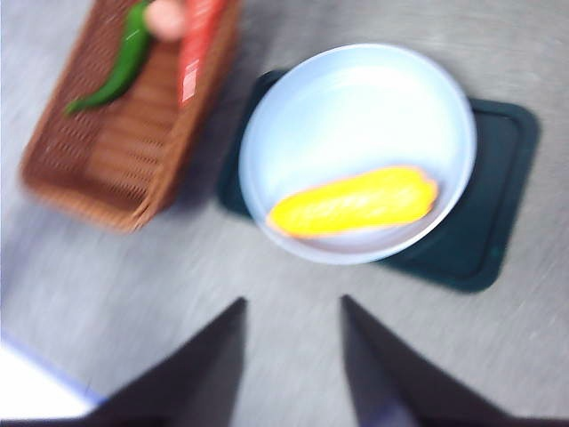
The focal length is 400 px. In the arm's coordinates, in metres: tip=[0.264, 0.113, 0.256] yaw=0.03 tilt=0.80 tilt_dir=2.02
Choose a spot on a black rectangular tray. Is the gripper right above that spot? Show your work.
Black rectangular tray: pixel (459, 255)
Going straight down, the gripper lands at: (398, 338)
Gap right in the picture ≈ 0.053 m
Gap up in the picture ≈ 0.063 m
Picture right, in the arm's axes = (cos(yaw), sin(yaw)) = (cos(0.03), sin(0.03)) = (1.000, 0.030)
Picture up, in the arm's axes = (-sin(yaw), cos(yaw)) = (-0.030, 1.000)
Move = gap right · picture right + gap up · picture up = 0.053 · (1.000, 0.030) + 0.063 · (-0.030, 1.000) = (0.051, 0.065) m
Goal = tip + move = (0.264, 0.113) + (0.051, 0.065) = (0.315, 0.178) m
Length of the move = √(0.051² + 0.065²) = 0.083 m
Lined up (within 0.02 m)? 0.083 ≥ 0.02, so no
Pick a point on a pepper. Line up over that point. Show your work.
Pepper: pixel (135, 42)
Going straight down, the gripper lands at: (398, 338)
Gap right in the picture ≈ -0.254 m
Gap up in the picture ≈ 0.316 m
Picture right, in the arm's axes = (cos(yaw), sin(yaw)) = (cos(0.03), sin(0.03)) = (1.000, 0.030)
Picture up, in the arm's axes = (-sin(yaw), cos(yaw)) = (-0.030, 1.000)
Move = gap right · picture right + gap up · picture up = -0.254 · (1.000, 0.030) + 0.316 · (-0.030, 1.000) = (-0.263, 0.308) m
Goal = tip + move = (0.264, 0.113) + (-0.263, 0.308) = (0.001, 0.421) m
Length of the move = √((-0.263)² + 0.308²) = 0.405 m
Lined up before moving (within 0.02 m)? 0.405 ≥ 0.02, so no
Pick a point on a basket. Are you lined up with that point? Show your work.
Basket: pixel (108, 164)
Going straight down, the gripper lands at: (398, 338)
Gap right in the picture ≈ -0.305 m
Gap up in the picture ≈ 0.191 m
Picture right, in the arm's axes = (cos(yaw), sin(yaw)) = (cos(0.03), sin(0.03)) = (1.000, 0.030)
Picture up, in the arm's axes = (-sin(yaw), cos(yaw)) = (-0.030, 1.000)
Move = gap right · picture right + gap up · picture up = -0.305 · (1.000, 0.030) + 0.191 · (-0.030, 1.000) = (-0.311, 0.182) m
Goal = tip + move = (0.264, 0.113) + (-0.311, 0.182) = (-0.047, 0.295) m
Length of the move = √((-0.311)² + 0.182²) = 0.360 m
Lined up (within 0.02 m)? 0.360 ≥ 0.02, so no
